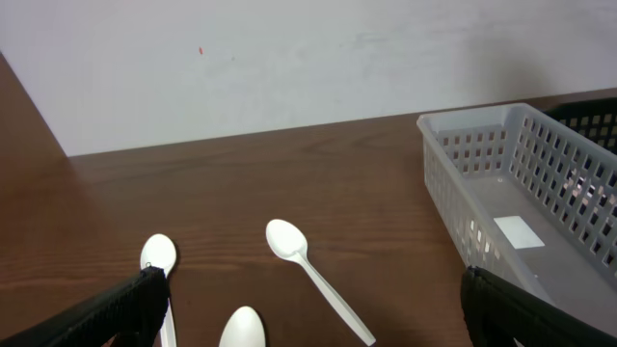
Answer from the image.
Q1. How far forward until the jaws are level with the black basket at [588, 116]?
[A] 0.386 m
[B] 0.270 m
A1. [B]

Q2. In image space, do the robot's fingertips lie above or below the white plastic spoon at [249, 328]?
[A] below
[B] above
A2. [B]

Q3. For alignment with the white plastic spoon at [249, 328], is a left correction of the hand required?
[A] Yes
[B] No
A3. [A]

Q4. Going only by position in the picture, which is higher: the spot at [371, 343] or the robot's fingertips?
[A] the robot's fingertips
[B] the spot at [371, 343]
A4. [A]

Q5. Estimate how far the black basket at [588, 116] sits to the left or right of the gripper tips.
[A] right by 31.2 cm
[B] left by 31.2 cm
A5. [A]

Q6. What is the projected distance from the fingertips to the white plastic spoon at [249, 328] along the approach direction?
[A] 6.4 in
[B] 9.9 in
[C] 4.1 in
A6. [C]

